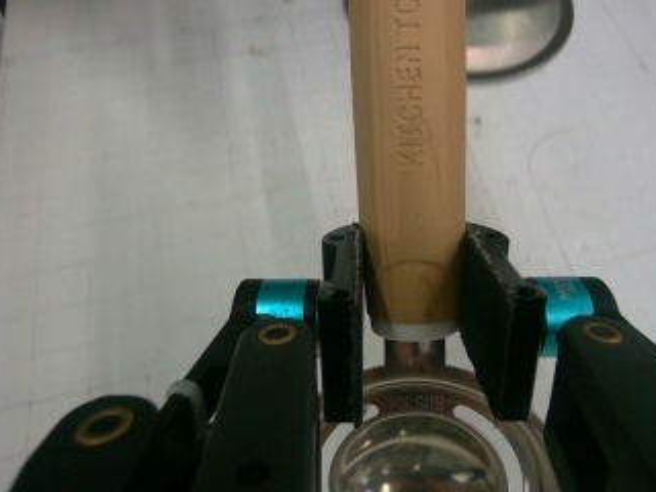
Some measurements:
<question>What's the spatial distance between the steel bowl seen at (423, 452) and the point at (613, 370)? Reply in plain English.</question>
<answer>My estimate is 4.7 cm.</answer>
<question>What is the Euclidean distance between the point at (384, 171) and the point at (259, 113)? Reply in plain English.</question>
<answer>17.4 cm or so.</answer>
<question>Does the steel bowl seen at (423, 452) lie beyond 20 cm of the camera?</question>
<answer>No.</answer>
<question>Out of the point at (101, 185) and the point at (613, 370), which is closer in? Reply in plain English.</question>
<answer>The point at (613, 370) is closer.</answer>
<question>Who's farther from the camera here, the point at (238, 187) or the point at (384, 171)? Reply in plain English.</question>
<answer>That's the point at (238, 187).</answer>
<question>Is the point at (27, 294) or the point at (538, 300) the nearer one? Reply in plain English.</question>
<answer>The point at (538, 300) is the nearer one.</answer>
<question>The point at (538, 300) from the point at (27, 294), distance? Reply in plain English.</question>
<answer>Close to 22.1 cm.</answer>
